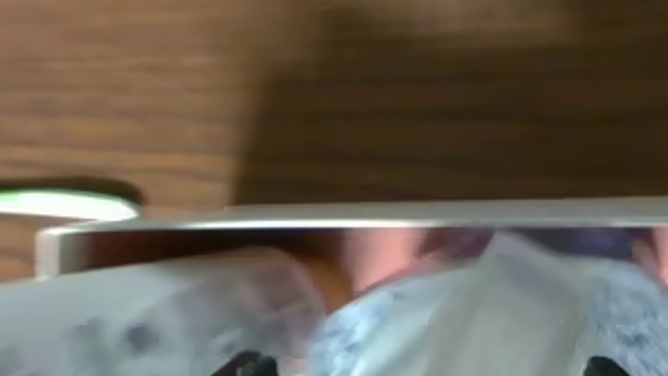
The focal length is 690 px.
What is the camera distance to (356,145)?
0.822 ft

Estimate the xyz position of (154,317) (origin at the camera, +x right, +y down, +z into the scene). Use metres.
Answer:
(-0.040, 0.029, 0.162)

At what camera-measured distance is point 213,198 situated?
272 mm

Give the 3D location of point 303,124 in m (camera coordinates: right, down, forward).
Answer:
(-0.010, -0.024, 0.258)

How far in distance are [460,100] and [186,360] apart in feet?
0.415

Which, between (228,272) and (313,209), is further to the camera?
(313,209)

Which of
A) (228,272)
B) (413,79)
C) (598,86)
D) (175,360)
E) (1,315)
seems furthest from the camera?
(413,79)

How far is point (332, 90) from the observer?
253 mm

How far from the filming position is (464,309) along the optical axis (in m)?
0.112

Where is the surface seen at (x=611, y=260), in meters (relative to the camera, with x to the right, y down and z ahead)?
(0.056, 0.015, 0.133)

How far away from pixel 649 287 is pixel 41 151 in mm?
251

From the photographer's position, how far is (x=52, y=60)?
29.8cm

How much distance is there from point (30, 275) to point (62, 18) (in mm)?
107

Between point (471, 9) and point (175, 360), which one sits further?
point (471, 9)

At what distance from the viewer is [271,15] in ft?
0.857

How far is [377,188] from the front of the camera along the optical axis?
0.248 meters

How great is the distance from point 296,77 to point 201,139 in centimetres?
4.6

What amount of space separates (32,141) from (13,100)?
20 millimetres

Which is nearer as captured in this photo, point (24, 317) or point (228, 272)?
point (24, 317)

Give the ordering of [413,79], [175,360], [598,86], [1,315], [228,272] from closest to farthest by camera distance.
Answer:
1. [1,315]
2. [175,360]
3. [228,272]
4. [598,86]
5. [413,79]

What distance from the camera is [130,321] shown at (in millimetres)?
156

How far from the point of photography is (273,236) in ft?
0.785
